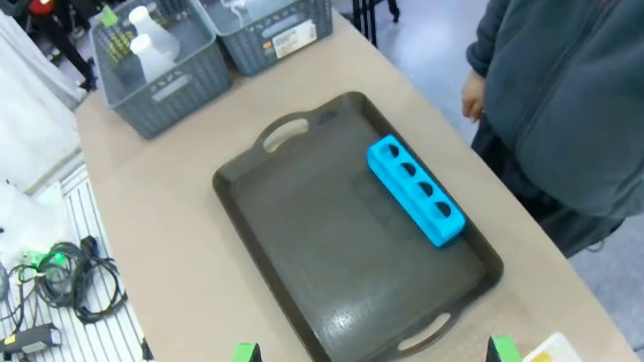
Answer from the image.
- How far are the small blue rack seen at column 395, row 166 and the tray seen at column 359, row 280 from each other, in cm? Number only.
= 16.8
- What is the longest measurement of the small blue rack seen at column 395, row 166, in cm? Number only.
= 17.4
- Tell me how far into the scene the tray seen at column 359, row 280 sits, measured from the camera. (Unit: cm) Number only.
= 58.1
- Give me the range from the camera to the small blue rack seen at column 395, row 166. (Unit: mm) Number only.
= 577
